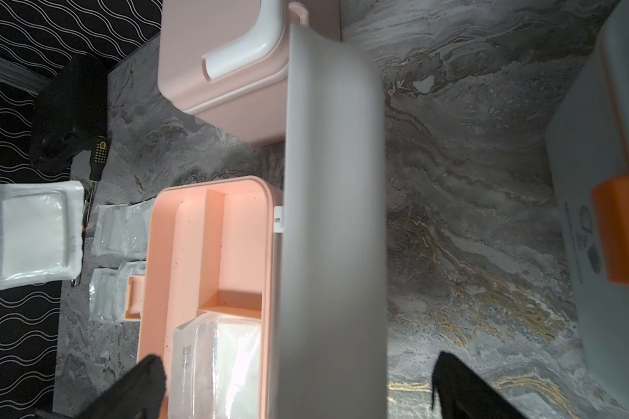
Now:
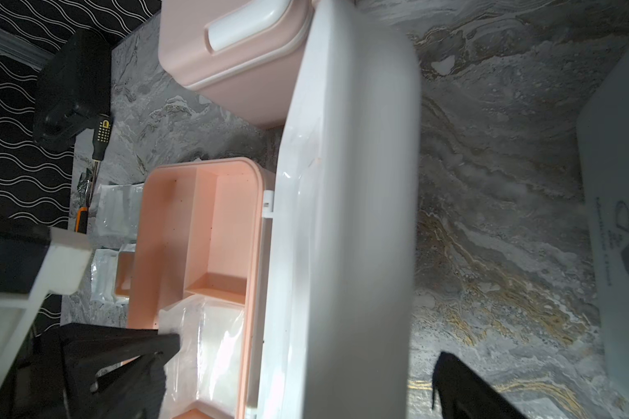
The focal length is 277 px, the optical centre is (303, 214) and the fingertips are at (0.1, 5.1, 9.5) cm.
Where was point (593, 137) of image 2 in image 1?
[559, 148]
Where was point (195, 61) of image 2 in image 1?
[193, 88]
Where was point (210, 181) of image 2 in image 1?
[219, 200]
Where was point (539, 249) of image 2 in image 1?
[519, 252]
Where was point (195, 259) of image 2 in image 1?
[207, 278]
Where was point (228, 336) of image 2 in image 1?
[244, 352]
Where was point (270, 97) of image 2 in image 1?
[265, 119]
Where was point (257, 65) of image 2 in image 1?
[252, 90]
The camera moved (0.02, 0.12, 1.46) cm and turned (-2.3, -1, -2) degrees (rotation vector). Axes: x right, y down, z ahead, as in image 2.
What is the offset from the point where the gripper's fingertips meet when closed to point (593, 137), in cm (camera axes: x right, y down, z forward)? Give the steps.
In image 1: (559, 148)
Lens distortion: small
With the camera's turn undone = (559, 148) rotated by (2.3, 1, 2) degrees = (573, 144)
Shift in x = 573 − 593 = -20 px
Pixels from centre = 573 − 303 = 270 px
Depth = (focal length × move right − pixels from centre × move ahead) ÷ shift = (277 × 0.02 − 270 × 1.46) ÷ (-20) = (5.54 − 394.2) ÷ (-20) = -388.66 ÷ (-20) = 19.4 cm
Right of the camera ≈ 20.5 cm
Down from the camera ≈ -5.0 cm
From the fingertips = (right, down, depth) − fingertips = (20.5, -5.0, 19.4) − (0.1, 5.1, 9.5) = (20.4, -10.1, 9.9) cm
Between the fingers? no
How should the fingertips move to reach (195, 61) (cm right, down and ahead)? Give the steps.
In image 1: (193, 88)
Lens distortion: small
With the camera's turn undone = (193, 88) rotated by (2.3, 1, 2) degrees = (201, 71)
Shift in y = 71 − 61 = 10 px
Pixels from centre = 71 − 214 = -143 px
Depth = (focal length × move down − pixels from centre × move ahead) ÷ shift = (277 × 0.12 − (-143) × 1.46) ÷ 10 = (33.24 − (-208.78)) ÷ 10 = 242.02 ÷ 10 = 24.2 cm
Right of the camera ≈ -9.4 cm
Down from the camera ≈ -12.5 cm
From the fingertips = (right, down, depth) − fingertips = (-9.4, -12.5, 24.2) − (0.1, 5.1, 9.5) = (-9.5, -17.6, 14.7) cm
Between the fingers? no
